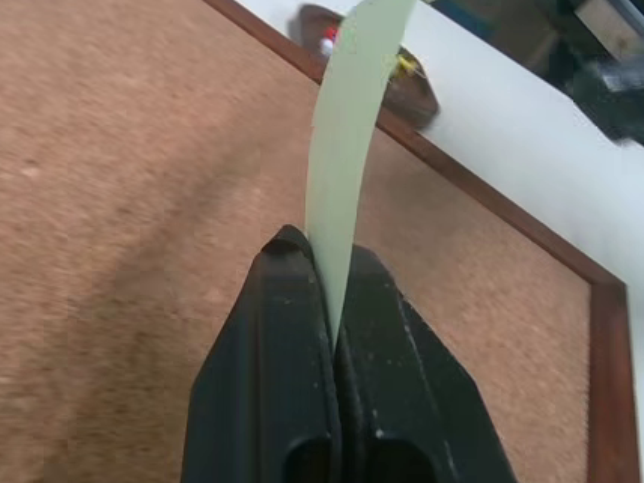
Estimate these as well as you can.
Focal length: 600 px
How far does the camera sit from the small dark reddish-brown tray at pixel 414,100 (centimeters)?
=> 34.0 centimeters
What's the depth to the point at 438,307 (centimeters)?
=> 20.8 centimeters
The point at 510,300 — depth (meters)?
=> 0.237 meters
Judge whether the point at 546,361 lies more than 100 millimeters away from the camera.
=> yes
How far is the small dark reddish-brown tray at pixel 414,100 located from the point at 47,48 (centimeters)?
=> 20.8 centimeters
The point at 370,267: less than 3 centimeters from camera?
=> no
